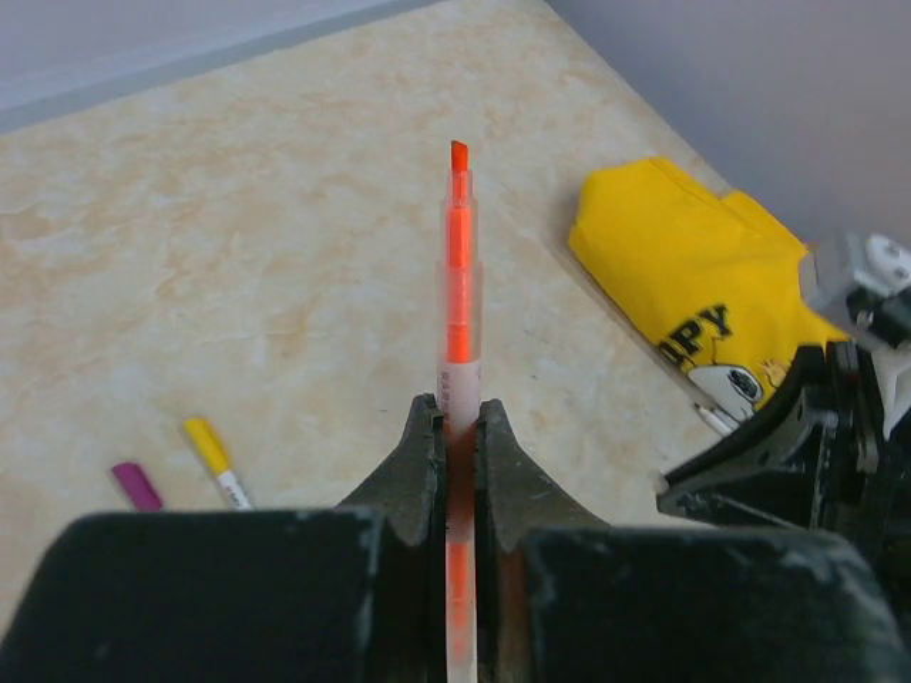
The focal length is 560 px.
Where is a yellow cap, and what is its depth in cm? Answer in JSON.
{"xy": [201, 433], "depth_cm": 35.9}
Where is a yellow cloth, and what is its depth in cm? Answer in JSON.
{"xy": [693, 263], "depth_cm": 51.7}
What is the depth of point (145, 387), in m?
0.37
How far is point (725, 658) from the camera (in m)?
0.03
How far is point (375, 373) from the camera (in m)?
0.43
